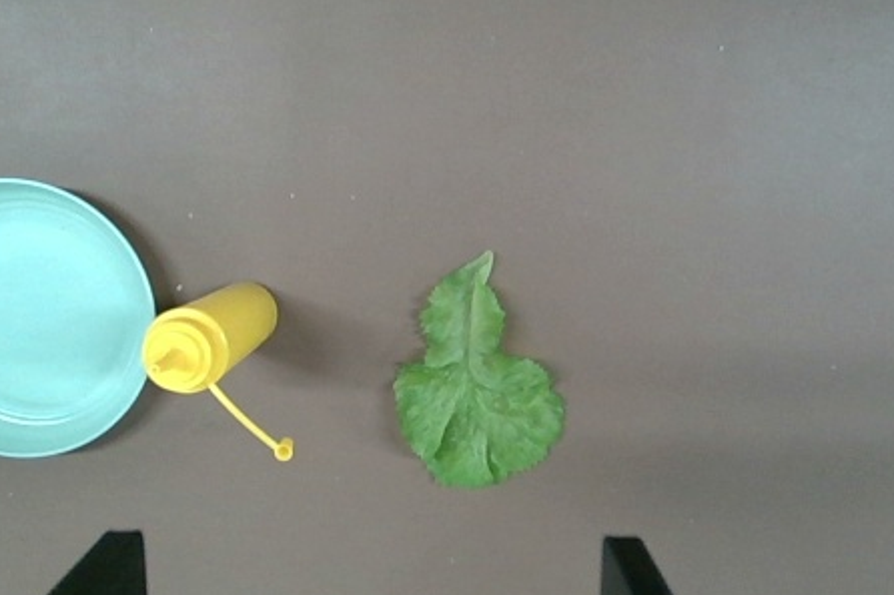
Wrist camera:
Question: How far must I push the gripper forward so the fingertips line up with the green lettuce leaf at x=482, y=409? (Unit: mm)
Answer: Around 387 mm.

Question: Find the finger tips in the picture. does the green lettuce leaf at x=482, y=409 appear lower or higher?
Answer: Higher.

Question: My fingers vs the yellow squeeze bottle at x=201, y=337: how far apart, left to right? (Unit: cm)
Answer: Left by 10.9 cm.

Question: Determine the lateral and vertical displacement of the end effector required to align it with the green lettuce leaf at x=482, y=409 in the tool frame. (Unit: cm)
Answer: Right by 5.0 cm; down by 8.5 cm.

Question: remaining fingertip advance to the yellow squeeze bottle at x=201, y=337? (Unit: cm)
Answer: Around 25.0 cm.

